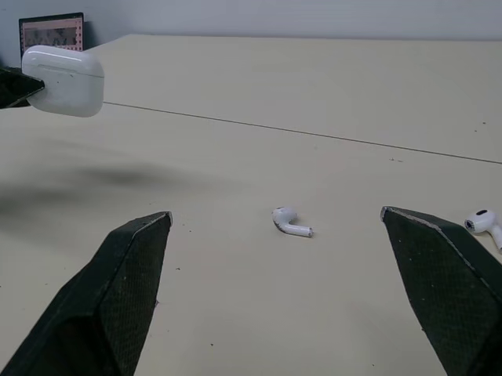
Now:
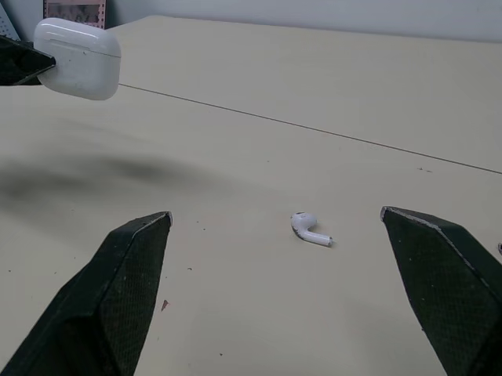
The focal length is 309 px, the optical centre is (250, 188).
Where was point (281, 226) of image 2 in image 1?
[266, 223]
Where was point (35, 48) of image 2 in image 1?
[24, 73]
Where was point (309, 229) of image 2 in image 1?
[290, 222]
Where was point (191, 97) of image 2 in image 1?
[174, 110]
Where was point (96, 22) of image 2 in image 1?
[74, 44]
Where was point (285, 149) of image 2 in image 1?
[266, 152]
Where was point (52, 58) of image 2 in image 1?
[41, 81]
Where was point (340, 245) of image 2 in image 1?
[323, 236]
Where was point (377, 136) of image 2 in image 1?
[351, 133]
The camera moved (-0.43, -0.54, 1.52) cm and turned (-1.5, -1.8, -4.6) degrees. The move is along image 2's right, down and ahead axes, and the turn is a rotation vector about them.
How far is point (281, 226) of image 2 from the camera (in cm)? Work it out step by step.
Same point in image 1: (266, 223)
Lens distortion: small
Without the rotation = (266, 223) rotated by (1.5, 1.8, 4.6) degrees = (273, 216)
Parallax in y = 216 - 226 = -10 px
Pixels from centre = 216 - 188 = 28 px
Depth = (focal length · move down - pixels from centre · move ahead) / parallax = (309 · (-0.54) - 28 · 1.52) / (-10) = (-166.86 - 42.56) / (-10) = -209.42 / (-10) = 20.9 cm
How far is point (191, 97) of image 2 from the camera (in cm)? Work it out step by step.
Same point in image 1: (174, 110)
Lens distortion: small
Without the rotation = (174, 110) rotated by (1.5, 1.8, 4.6) degrees = (191, 96)
Parallax in y = 96 - 97 = -1 px, too small to triangulate
Depth ≈ 38.3 cm
